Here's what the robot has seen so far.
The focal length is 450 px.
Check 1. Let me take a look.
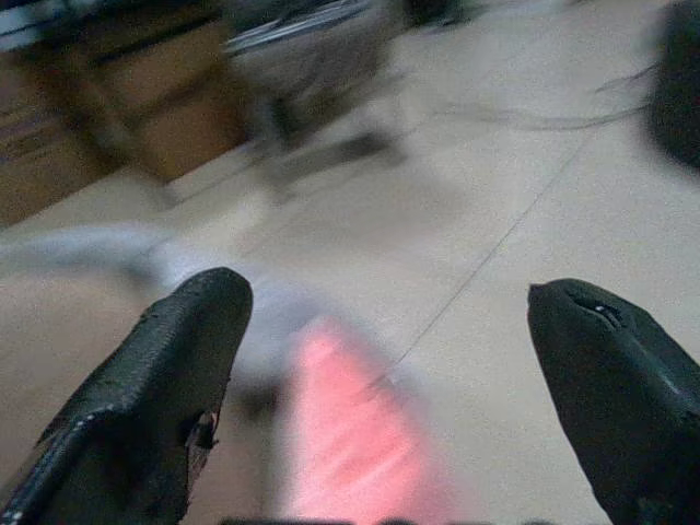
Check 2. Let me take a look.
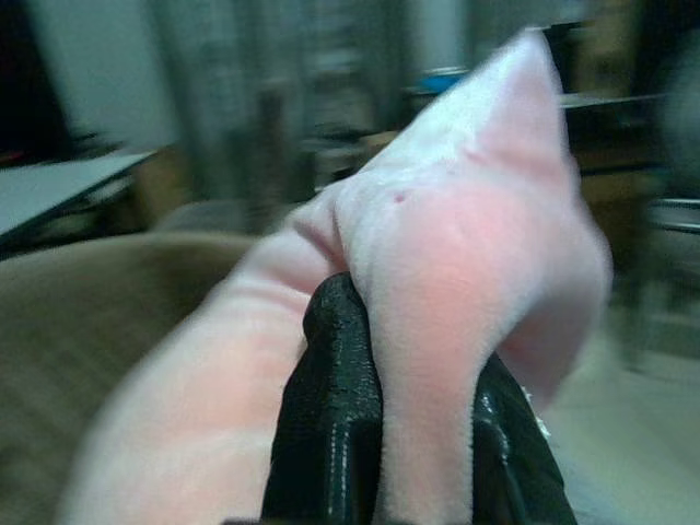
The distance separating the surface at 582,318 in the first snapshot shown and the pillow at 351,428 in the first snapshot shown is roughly 25.6 cm.
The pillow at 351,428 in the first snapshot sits 31.0 cm from the camera.
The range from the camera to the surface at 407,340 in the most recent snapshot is 6.1 cm.
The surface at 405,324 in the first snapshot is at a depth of 86.8 cm.
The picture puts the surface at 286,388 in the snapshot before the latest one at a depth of 36.9 cm.
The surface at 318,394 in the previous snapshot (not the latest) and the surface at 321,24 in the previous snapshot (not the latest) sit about 110.1 cm from each other.
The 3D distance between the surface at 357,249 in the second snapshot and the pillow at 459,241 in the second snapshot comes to 1.6 cm.
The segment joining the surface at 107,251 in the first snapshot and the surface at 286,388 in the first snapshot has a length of 36.2 cm.
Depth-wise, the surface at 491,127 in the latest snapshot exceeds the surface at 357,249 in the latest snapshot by 6.1 cm.
